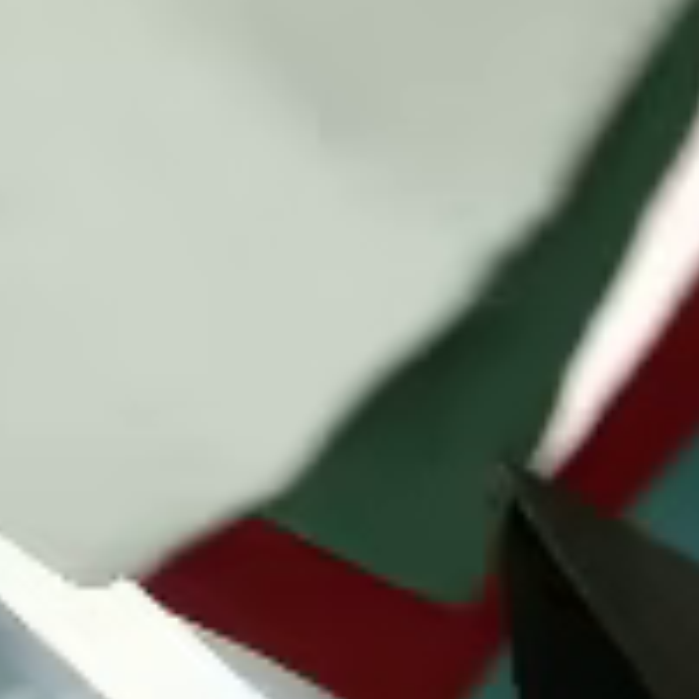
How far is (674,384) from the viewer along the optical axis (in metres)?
0.39

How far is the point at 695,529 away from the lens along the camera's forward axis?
0.40 metres

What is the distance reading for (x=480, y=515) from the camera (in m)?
0.38

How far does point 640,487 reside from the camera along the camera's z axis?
1.295 ft

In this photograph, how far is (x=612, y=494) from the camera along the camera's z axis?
393 mm

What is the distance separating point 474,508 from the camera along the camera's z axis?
0.38 m

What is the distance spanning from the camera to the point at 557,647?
150mm

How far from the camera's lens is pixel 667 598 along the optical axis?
13.4 cm
